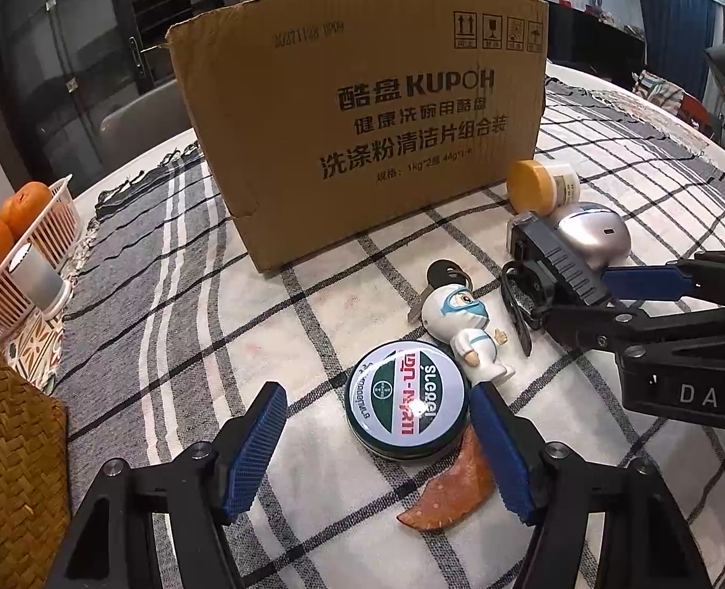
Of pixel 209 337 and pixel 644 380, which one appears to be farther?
pixel 209 337

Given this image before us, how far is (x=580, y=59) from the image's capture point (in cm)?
221.9

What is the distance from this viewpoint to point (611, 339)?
0.091 m

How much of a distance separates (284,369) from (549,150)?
0.313 metres

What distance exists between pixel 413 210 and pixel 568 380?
0.480 ft

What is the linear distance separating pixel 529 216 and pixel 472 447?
12.6 cm

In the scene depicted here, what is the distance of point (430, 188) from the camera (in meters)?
0.201

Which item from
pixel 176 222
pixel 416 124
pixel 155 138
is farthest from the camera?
pixel 155 138

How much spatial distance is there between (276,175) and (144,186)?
333 millimetres

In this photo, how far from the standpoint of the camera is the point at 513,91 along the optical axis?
16.8 cm

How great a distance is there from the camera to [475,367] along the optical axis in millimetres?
118

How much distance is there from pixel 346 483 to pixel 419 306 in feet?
0.294

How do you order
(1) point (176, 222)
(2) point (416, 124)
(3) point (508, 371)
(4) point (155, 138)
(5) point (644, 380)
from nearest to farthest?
(5) point (644, 380) → (3) point (508, 371) → (2) point (416, 124) → (1) point (176, 222) → (4) point (155, 138)

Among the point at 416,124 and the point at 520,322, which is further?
the point at 416,124

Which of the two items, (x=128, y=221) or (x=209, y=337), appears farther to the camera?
(x=128, y=221)

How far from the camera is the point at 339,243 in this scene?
0.204m

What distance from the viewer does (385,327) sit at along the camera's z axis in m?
0.159

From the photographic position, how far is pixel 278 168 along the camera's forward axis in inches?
5.80

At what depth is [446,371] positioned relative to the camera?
0.394 feet

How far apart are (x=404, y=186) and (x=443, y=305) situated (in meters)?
0.092

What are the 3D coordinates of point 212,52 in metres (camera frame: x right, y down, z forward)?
(-0.062, -0.099, 0.094)

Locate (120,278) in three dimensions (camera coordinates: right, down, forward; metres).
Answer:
(-0.208, -0.015, 0.222)

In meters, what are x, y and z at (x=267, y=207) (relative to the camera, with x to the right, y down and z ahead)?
(-0.049, -0.045, 0.158)
